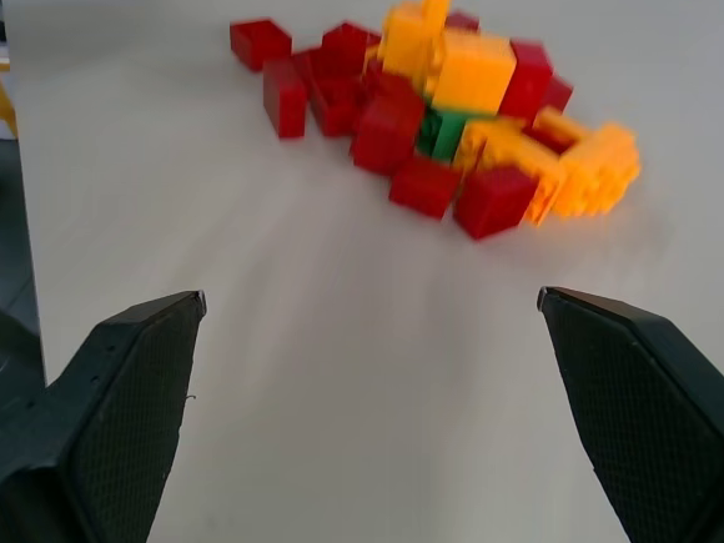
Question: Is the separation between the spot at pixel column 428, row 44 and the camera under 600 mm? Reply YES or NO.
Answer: YES.

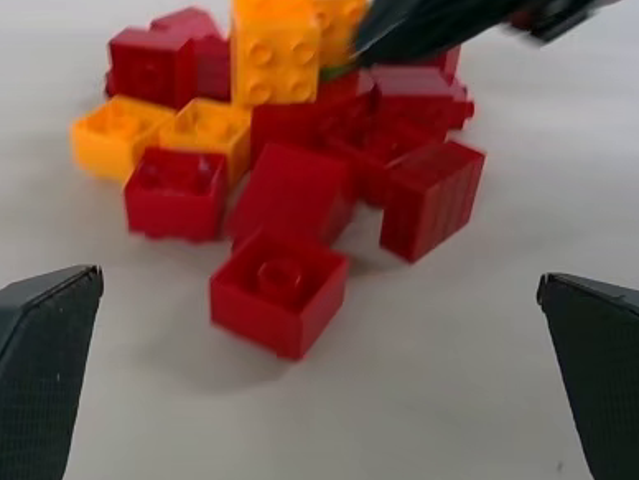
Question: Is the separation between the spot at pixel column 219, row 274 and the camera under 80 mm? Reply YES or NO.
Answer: NO.

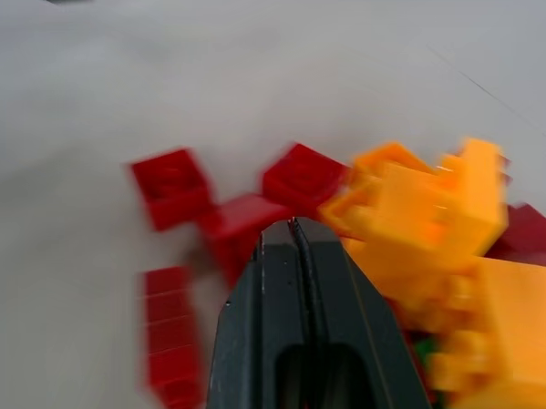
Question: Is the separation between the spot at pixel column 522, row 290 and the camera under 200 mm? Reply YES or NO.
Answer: YES.

